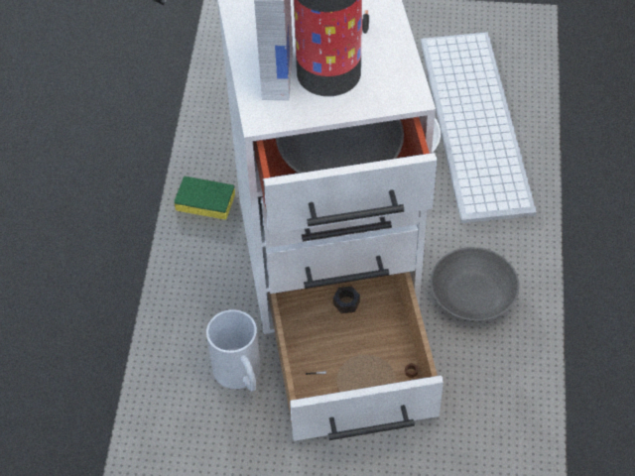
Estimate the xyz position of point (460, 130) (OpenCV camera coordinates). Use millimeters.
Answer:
(257, -193, 2298)

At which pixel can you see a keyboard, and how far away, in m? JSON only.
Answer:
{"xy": [476, 129], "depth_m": 2.299}

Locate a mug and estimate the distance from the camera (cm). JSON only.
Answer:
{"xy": [232, 337], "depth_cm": 203.1}

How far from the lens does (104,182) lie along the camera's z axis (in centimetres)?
329.2

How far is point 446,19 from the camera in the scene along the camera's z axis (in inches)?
97.93

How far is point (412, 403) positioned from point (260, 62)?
581 millimetres

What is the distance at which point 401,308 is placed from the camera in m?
2.083

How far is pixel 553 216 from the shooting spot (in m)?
2.203

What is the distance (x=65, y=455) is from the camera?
2.840m

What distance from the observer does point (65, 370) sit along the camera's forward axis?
296.8 cm

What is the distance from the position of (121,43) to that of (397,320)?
1.792m

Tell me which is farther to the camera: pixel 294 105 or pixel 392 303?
pixel 392 303

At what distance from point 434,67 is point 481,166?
9.74 inches

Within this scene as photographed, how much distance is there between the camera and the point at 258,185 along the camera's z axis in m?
1.784

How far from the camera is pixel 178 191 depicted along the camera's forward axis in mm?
2217

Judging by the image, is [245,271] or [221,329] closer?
[221,329]

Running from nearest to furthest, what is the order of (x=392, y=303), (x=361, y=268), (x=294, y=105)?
(x=294, y=105), (x=361, y=268), (x=392, y=303)

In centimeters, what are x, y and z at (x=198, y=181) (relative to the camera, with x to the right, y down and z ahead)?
(-20.6, -9.7, 222.9)

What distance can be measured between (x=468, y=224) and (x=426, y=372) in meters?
0.339
